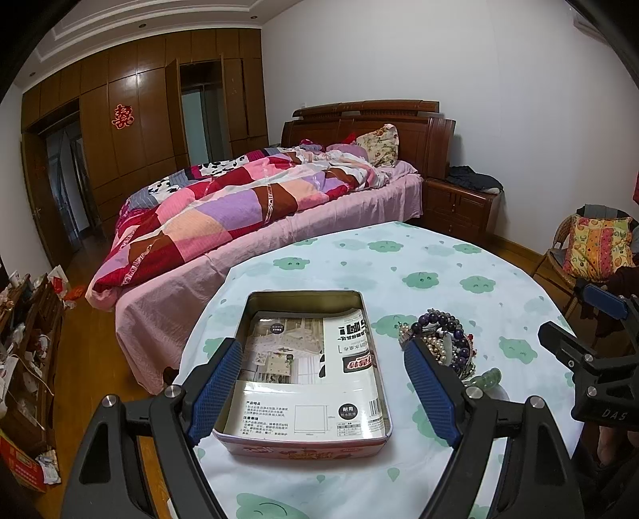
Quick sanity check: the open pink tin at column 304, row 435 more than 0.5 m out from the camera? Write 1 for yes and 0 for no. 0
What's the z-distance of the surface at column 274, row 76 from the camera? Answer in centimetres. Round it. 256 cm
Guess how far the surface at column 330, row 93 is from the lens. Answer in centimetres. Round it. 214 cm
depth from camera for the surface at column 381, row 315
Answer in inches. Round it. 13 in
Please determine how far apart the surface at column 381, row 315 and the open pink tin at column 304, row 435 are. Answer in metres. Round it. 0.20 m
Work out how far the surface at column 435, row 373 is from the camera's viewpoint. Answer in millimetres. 82 mm
